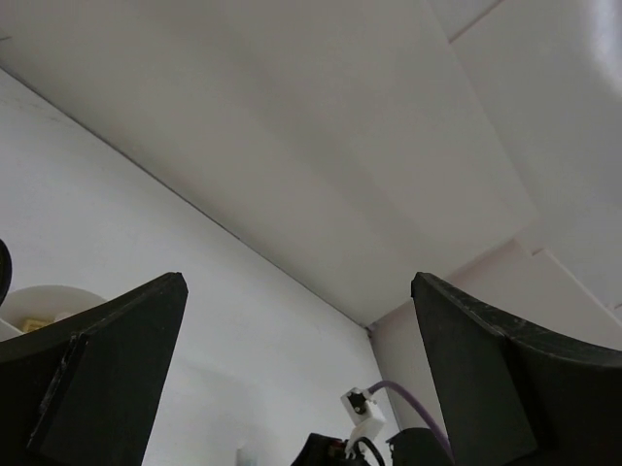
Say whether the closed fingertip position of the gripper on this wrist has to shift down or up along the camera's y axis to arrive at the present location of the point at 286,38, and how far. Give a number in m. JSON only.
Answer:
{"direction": "up", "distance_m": 0.344}

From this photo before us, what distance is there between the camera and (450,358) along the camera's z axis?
112 millimetres

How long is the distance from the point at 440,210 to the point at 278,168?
1.324 feet

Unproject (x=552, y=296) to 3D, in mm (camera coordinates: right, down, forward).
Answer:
(566, 137, 893)

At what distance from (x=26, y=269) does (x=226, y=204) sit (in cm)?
42.8

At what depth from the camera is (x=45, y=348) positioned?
0.077 m

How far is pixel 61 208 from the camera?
0.490 meters

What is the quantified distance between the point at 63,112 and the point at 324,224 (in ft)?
1.765

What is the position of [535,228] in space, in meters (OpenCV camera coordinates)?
(0.593, -0.027, 1.007)

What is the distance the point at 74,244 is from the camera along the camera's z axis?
47.2cm

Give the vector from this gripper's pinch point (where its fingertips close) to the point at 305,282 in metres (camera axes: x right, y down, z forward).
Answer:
(-0.015, 0.099, 0.837)

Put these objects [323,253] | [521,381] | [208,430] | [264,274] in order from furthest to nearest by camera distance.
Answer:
[323,253]
[264,274]
[208,430]
[521,381]

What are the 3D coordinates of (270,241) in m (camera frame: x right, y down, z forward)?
(-0.099, 0.006, 0.881)

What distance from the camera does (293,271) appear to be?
951 millimetres

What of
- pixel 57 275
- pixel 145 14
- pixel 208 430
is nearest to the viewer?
pixel 57 275

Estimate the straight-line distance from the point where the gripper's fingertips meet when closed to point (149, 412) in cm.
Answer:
6.7

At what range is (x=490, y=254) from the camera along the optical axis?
1055 mm

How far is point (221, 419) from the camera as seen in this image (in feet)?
1.610

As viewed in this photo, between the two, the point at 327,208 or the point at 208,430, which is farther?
the point at 327,208

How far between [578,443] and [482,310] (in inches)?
1.65

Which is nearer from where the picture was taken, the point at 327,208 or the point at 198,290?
the point at 198,290

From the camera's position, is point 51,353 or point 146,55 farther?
point 146,55

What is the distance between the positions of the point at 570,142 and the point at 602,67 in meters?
0.158

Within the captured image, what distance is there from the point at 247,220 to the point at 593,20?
762 millimetres

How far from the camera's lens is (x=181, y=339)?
52.0 cm

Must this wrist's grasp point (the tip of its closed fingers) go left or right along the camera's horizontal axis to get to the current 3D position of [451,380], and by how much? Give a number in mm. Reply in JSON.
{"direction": "right", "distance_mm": 46}

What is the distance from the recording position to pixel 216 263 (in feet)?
2.295
